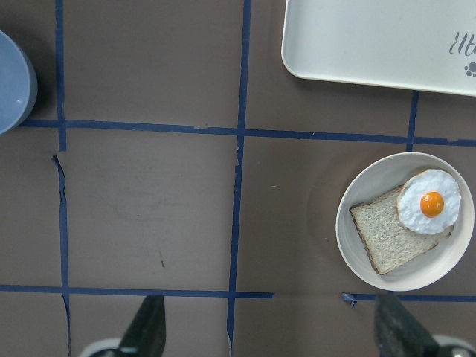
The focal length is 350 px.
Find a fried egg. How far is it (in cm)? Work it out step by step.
Location: (428, 198)
Edge pixels: (396, 201), (460, 201)
Size in the image = 460 − 396 = 64 px
Actual size ≈ 8.2 cm
Distance from the camera = focal length × actual size / size in the image = 350 × 8.2 / 64 = 44.8 cm
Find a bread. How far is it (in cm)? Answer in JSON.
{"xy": [390, 245], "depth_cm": 48.8}
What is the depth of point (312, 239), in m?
0.509
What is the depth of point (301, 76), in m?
0.449
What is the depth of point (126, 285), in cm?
50.8
